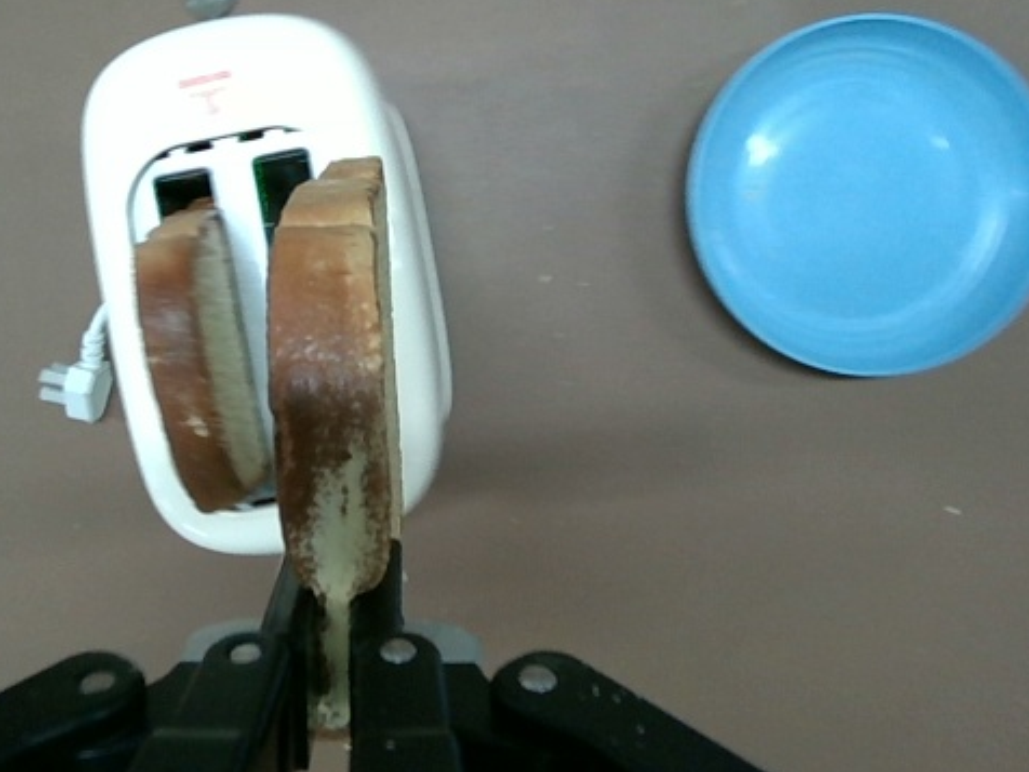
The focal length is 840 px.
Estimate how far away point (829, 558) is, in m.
0.481
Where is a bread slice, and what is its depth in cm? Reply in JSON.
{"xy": [186, 284], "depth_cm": 26.8}
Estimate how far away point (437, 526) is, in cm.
49.4
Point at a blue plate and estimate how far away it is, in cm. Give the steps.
Location: (874, 191)
Edges: (875, 16), (875, 375)
Size in the image = 375 - 16 = 359 px
True size ≈ 19.7 cm
Depth = focal length × true size / size in the image = 840 × 19.7 / 359 = 46.1 cm
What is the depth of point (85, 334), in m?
0.503
